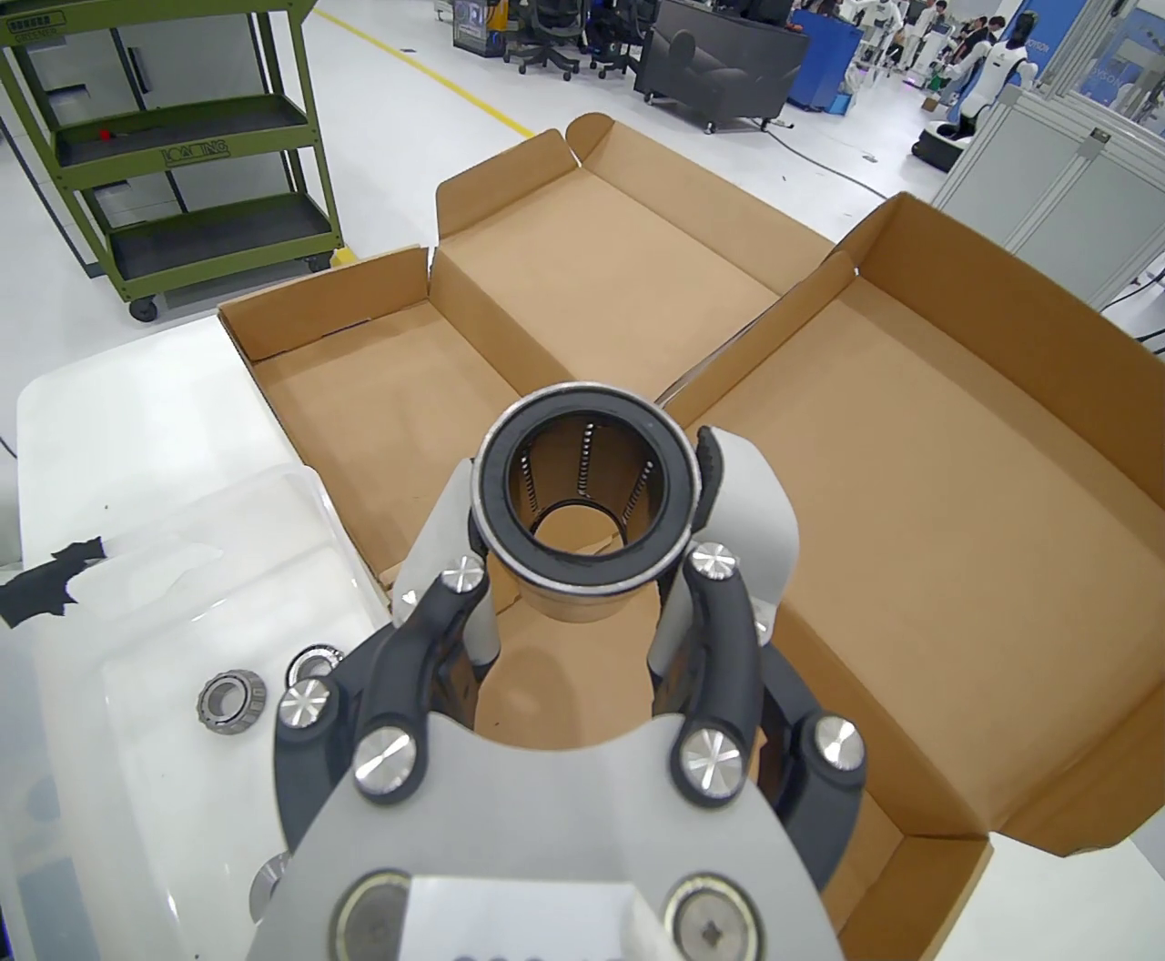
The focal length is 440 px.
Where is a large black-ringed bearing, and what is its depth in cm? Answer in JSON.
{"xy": [580, 575], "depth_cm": 9.1}
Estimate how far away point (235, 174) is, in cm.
134.0
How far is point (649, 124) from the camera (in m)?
2.590
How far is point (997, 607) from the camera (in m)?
0.232
